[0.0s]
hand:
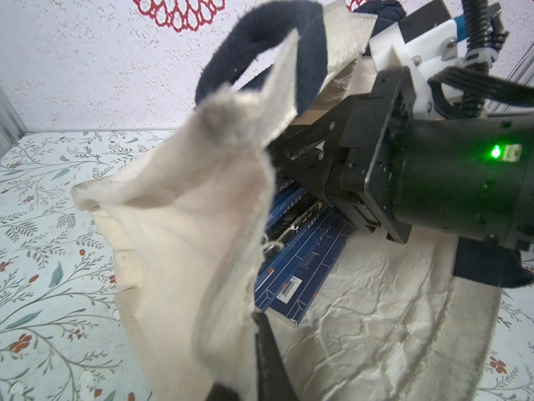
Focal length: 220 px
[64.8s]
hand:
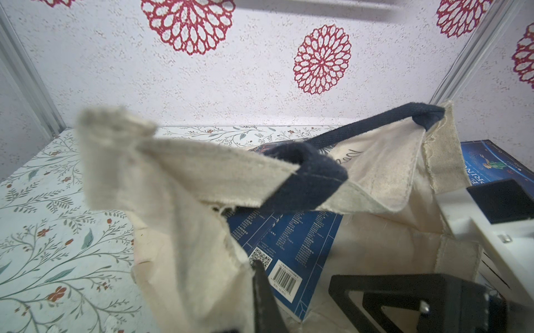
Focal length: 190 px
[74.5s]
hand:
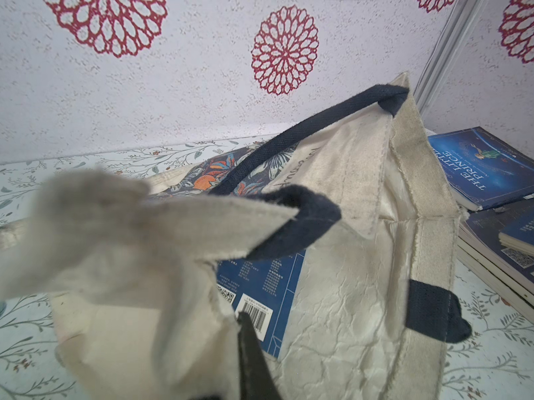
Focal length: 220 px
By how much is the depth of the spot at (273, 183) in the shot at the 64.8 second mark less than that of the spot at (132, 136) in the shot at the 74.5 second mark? 422 mm
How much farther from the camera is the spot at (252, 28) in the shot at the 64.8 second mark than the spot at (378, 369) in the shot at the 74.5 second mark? 245 mm
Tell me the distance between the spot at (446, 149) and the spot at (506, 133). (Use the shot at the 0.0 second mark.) about 18 mm
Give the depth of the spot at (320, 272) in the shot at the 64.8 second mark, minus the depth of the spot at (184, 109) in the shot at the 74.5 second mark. -281 mm
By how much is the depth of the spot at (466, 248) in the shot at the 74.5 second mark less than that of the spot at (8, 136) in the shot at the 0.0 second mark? 102 mm
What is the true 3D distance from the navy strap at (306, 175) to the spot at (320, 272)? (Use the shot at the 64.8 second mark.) about 204 mm
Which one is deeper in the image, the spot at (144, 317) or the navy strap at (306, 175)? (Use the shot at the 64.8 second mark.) the spot at (144, 317)
